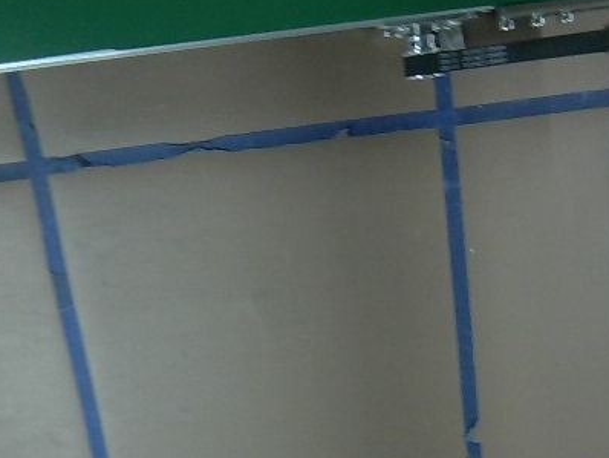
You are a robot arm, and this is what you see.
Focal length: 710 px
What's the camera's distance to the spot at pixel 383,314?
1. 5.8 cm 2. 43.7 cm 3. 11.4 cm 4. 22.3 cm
2
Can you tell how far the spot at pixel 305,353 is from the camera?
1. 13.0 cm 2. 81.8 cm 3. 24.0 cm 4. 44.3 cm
4
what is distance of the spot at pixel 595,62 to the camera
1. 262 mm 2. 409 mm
2
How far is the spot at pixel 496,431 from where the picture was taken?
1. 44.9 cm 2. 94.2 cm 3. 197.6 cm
1
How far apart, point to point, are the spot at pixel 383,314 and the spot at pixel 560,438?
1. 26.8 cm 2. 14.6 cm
2
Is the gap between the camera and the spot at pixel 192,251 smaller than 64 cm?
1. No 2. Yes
2
